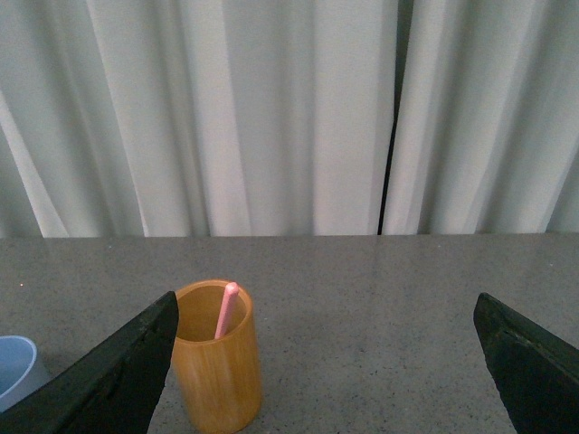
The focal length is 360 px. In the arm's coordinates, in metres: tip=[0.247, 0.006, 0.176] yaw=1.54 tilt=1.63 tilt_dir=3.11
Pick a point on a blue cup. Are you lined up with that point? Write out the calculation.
Blue cup: at (29, 375)
Spot straight below the gripper: below the image
Gap right in the image ≈ -0.225 m
Gap up in the image ≈ 0.123 m
Image right, in the arm's axes = (cos(yaw), sin(yaw)) = (cos(1.54), sin(1.54)) = (0.031, 1.000)
Image up, in the arm's axes = (-sin(yaw), cos(yaw)) = (-1.000, 0.031)
Move = gap right × image right + gap up × image up = -0.225 × (0.031, 1.000) + 0.123 × (-1.000, 0.031) = (-0.130, -0.221) m
New position = tip + move = (0.247, 0.006) + (-0.130, -0.221) = (0.117, -0.215) m
Length of the move = √((-0.130)² + (-0.221)²) = 0.256 m
Lined up (within 0.02 m)? 0.256 ≥ 0.02, so no
